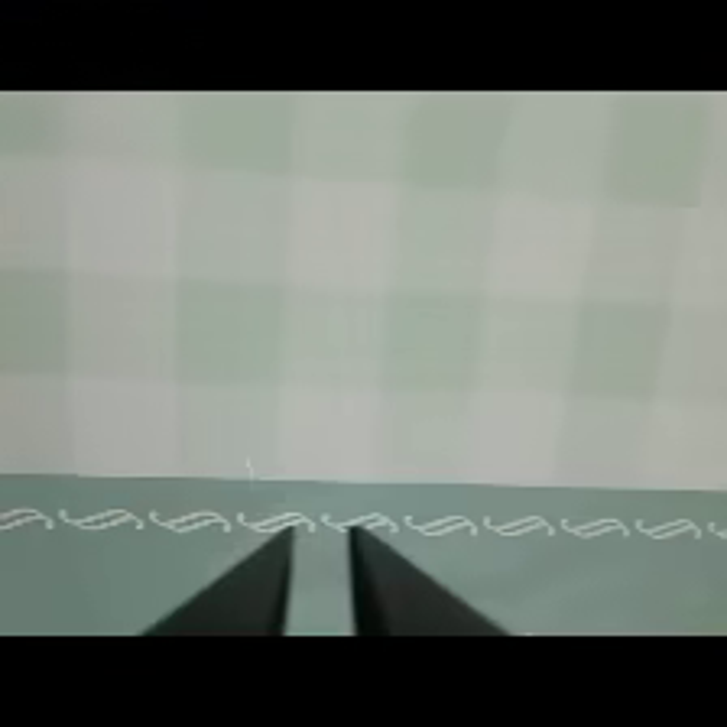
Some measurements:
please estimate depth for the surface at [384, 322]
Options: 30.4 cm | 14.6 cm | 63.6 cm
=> 30.4 cm
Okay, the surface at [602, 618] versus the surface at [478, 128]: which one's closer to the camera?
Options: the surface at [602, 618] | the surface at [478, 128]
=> the surface at [478, 128]
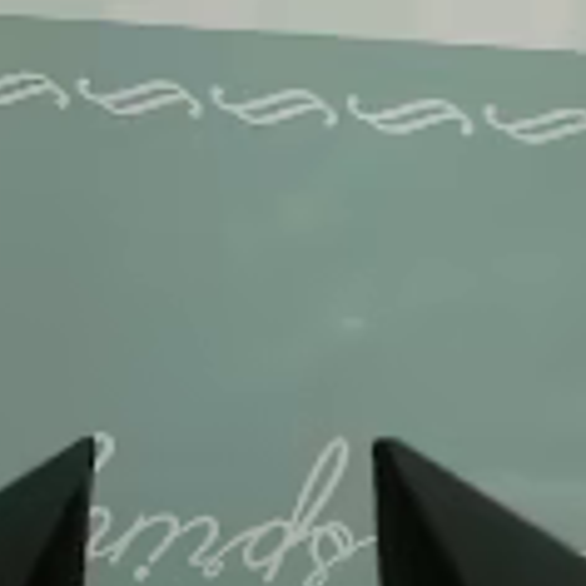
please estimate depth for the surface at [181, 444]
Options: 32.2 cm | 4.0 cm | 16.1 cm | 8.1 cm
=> 32.2 cm
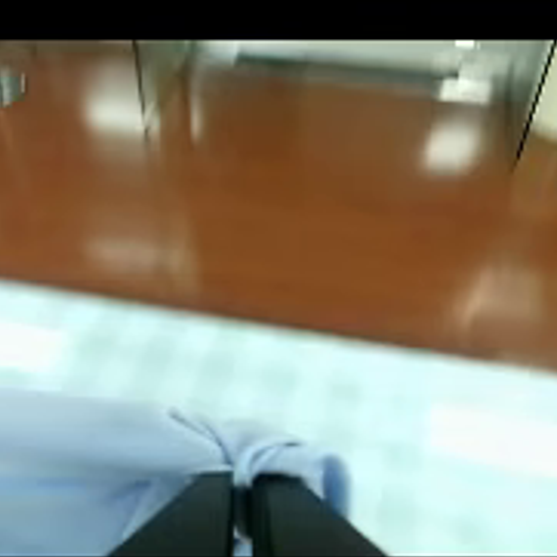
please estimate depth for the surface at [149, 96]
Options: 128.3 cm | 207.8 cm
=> 128.3 cm
